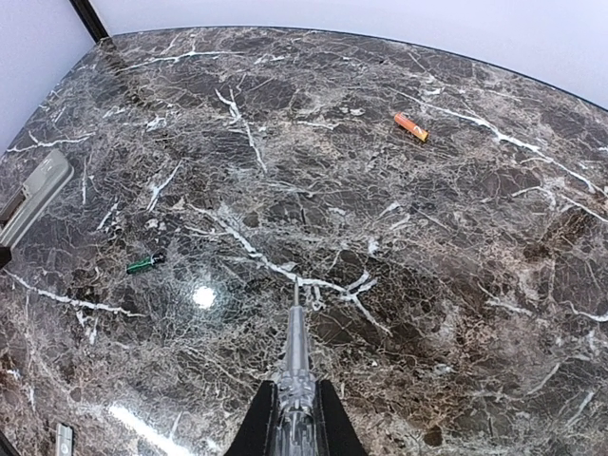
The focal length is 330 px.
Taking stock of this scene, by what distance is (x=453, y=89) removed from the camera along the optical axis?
1.152 ft

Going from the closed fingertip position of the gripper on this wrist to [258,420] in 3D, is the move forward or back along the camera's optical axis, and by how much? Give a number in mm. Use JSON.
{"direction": "back", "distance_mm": 24}

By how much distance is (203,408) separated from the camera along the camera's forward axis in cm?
23.5

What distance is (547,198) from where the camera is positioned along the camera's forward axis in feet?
0.89

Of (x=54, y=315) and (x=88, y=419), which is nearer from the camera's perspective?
(x=88, y=419)

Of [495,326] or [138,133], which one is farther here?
[138,133]

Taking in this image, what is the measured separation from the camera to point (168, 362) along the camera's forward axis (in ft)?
0.84

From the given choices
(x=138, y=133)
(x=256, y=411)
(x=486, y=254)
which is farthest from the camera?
(x=138, y=133)

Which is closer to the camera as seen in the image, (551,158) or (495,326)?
(495,326)

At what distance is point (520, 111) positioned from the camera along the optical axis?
0.33 metres

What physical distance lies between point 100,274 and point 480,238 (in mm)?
383

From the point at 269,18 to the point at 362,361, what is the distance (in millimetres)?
529

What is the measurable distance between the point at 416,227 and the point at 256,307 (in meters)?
0.16

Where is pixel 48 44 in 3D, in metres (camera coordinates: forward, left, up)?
(0.511, 0.562, 0.421)

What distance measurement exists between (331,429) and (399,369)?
7.51 inches

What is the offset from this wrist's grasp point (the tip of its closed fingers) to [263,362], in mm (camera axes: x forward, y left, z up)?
(154, 26, -56)

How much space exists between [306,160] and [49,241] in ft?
1.11

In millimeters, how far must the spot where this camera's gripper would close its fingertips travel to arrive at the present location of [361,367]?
161

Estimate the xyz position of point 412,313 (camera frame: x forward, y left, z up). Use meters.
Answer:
(0.248, -0.096, -0.068)

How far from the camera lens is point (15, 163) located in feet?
1.44

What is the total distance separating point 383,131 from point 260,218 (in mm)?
162

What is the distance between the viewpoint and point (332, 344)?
0.25 m

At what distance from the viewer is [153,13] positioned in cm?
53.3

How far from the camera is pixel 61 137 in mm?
434

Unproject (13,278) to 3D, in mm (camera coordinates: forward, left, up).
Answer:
(323, 381, -68)

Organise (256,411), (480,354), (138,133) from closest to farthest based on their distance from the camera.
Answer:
(256,411), (480,354), (138,133)

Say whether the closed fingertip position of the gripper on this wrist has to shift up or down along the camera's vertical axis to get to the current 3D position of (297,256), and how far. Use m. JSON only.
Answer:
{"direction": "up", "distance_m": 0.028}
